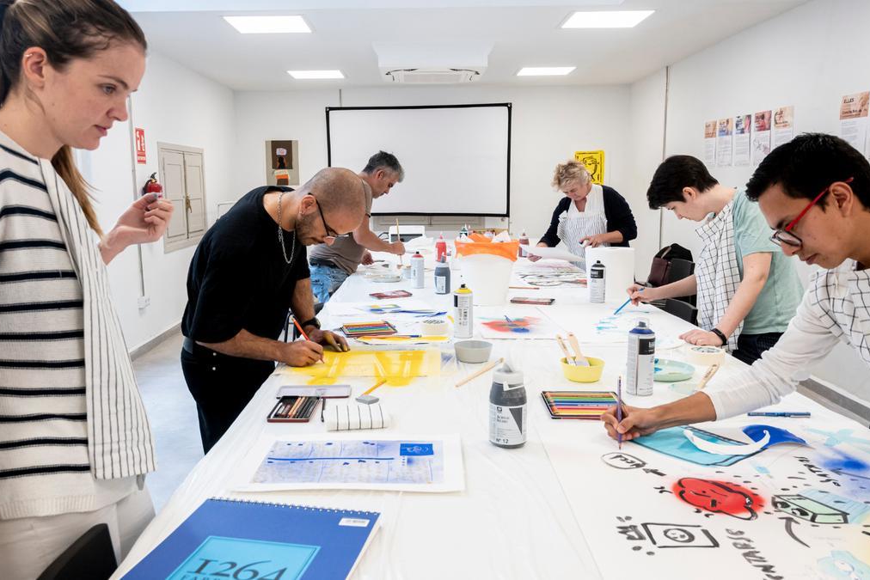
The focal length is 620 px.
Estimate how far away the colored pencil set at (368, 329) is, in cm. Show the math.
Edges: (340, 330), (395, 327)
Real size across the view ≈ 22.6 cm
Size in pixels = √((395 - 340)² + (330 - 327)²) = 55 px
Distance from the camera = focal length × real size / size in pixels = 620 × 22.6 / 55 = 254.8 cm
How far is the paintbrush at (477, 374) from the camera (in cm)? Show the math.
Edges: (454, 386), (504, 358)
Real size across the view ≈ 18.3 cm
Size in pixels = √((504 - 454)² + (386 - 358)²) = 57 px
Distance from the camera = focal length × real size / size in pixels = 620 × 18.3 / 57 = 199.1 cm
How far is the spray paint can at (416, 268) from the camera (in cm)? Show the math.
Edges: (417, 252), (418, 288)
Real size across the view ≈ 21.7 cm
Size in pixels = √((418 - 417)² + (288 - 252)²) = 36 px
Distance from the camera = focal length × real size / size in pixels = 620 × 21.7 / 36 = 373.7 cm
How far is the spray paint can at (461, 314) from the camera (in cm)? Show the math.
Edges: (462, 283), (463, 339)
Real size across the view ≈ 21.7 cm
Size in pixels = √((463 - 462)² + (339 - 283)²) = 56 px
Distance from the camera = focal length × real size / size in pixels = 620 × 21.7 / 56 = 240.2 cm
